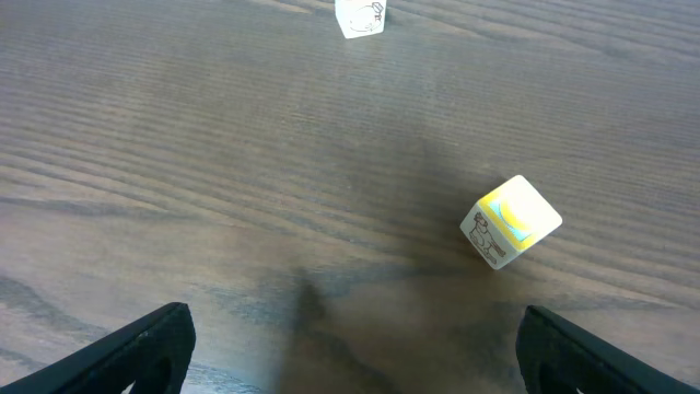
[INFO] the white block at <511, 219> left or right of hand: right
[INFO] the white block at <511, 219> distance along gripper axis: 0.07 metres
